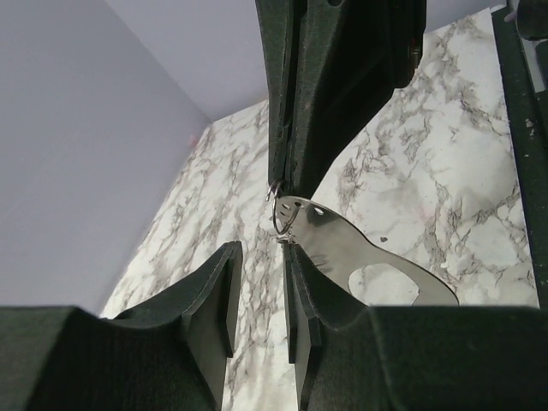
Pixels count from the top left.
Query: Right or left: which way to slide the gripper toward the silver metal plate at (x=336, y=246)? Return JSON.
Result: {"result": "right"}
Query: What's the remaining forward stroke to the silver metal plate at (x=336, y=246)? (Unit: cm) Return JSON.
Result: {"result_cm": 1.0}
